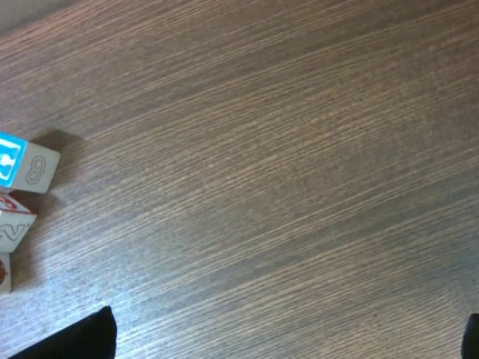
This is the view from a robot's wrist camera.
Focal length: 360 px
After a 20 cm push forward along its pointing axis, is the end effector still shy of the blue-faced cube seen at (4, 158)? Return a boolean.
False

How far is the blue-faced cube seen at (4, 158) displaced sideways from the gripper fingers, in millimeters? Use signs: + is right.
-174

